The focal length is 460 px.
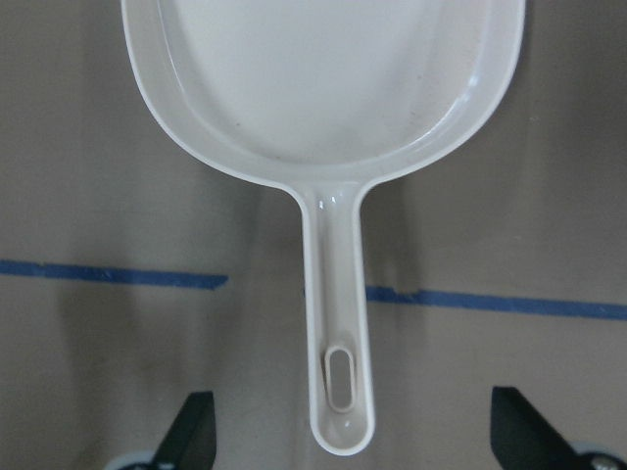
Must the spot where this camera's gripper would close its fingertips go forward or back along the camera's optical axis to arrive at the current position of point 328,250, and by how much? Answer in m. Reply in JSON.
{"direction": "forward", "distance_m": 0.072}

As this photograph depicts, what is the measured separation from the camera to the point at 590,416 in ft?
0.943

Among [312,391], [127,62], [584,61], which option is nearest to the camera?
[312,391]

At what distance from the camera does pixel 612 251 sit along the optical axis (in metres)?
0.282

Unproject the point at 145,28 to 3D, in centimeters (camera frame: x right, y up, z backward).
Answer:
(-10.4, 12.6, -27.7)

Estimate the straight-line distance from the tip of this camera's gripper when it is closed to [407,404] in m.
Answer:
0.153

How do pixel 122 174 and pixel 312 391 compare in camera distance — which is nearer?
pixel 312 391

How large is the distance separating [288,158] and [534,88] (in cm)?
15.8

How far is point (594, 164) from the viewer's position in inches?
11.05

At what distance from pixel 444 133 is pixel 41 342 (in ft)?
0.985

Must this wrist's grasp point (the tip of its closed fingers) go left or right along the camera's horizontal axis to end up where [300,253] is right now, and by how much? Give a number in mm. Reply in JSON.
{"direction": "left", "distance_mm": 22}

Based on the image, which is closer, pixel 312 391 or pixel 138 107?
pixel 312 391

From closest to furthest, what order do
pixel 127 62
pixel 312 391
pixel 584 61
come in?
1. pixel 312 391
2. pixel 584 61
3. pixel 127 62

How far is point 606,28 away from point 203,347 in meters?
0.324

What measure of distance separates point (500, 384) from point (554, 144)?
0.508ft

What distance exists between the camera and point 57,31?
301mm

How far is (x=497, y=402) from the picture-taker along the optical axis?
14.2 centimetres

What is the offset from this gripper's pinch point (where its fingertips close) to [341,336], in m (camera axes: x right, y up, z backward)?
(0.001, 0.007, -0.066)

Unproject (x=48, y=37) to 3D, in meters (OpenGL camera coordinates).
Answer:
(-0.178, 0.132, -0.302)

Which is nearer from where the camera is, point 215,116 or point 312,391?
point 312,391

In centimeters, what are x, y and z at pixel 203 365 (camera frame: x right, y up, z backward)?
(-7.5, -8.7, -30.4)

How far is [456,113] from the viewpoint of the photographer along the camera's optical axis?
0.909ft

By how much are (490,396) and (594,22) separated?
241 millimetres

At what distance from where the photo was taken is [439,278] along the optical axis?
0.291 meters

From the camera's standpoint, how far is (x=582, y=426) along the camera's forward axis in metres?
0.288

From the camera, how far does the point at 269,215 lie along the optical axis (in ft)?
0.974

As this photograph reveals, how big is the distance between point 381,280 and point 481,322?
0.068 meters
